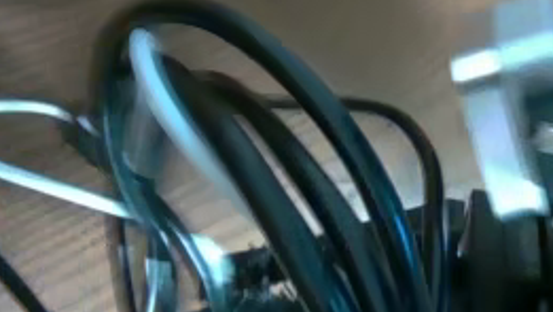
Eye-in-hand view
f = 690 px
<question>Let me know how far beyond the surface at column 479, row 96 the surface at column 471, row 287 sits along the viewing direction. (in metres) Number only.</question>
<answer>0.031</answer>
<question>I want to know how far the surface at column 395, row 26 is from the spot at column 513, row 85. (in metres) Number only.</question>
<answer>0.294</answer>
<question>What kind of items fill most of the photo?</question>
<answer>Cables or cords</answer>
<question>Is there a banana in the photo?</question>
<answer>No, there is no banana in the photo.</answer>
<question>Would you say the spot at column 513, row 85 or the surface at column 272, row 7 is farther from the camera?</question>
<answer>surface at column 272, row 7</answer>
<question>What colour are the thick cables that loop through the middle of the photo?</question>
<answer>The thick looping cables are black.</answer>
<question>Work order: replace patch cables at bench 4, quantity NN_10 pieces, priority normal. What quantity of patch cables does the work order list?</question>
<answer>NN_10 pieces</answer>
<question>What's the distance from my viewpoint to the surface at column 1, row 249 in metres? Number only.</question>
<answer>0.230</answer>
